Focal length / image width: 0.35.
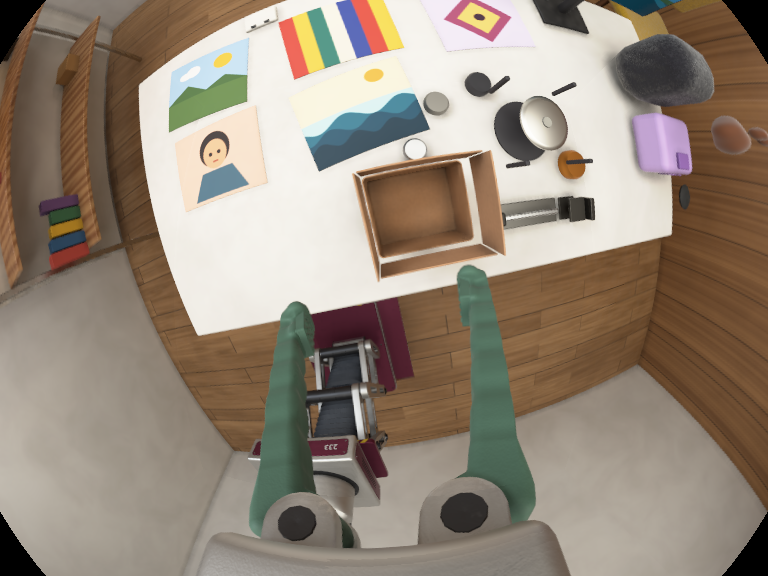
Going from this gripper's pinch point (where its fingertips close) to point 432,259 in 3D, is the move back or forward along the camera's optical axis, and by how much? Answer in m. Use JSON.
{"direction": "forward", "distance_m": 0.231}

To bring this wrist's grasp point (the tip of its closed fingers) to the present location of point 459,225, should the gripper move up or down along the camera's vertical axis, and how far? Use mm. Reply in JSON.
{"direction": "up", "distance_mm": 141}

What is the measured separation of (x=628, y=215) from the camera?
55.7cm

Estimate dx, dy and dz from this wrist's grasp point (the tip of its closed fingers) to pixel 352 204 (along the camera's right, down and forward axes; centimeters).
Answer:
(-6.8, -19.0, 38.9)

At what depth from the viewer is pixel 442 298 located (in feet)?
4.77

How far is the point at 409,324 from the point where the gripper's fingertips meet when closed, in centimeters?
135.5

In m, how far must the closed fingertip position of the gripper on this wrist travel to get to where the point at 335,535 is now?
0.14

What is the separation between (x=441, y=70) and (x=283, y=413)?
669mm

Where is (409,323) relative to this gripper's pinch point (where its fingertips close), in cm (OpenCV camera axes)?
(14.5, 19.3, 133.1)

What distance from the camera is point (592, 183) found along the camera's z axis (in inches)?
20.97

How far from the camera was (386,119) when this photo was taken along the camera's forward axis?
49.5 centimetres

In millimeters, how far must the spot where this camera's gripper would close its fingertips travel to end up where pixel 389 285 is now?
455

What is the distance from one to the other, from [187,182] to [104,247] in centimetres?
106.6

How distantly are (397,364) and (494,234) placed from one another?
1.11 metres

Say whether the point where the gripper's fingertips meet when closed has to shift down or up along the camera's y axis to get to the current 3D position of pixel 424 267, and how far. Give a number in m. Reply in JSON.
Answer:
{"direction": "up", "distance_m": 0.037}

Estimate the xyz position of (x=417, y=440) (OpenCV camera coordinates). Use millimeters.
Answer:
(265, 1206, 1873)

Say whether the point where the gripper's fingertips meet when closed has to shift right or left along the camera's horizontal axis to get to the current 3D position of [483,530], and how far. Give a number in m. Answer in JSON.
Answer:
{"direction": "right", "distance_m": 0.019}

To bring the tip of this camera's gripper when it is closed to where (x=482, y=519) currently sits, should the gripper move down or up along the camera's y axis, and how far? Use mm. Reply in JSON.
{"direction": "down", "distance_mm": 35}

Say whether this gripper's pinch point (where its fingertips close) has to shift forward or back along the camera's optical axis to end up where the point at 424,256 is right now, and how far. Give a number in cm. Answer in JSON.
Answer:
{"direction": "forward", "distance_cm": 25.7}

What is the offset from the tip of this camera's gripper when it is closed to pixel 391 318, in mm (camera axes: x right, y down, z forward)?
(36, 137, 1096)
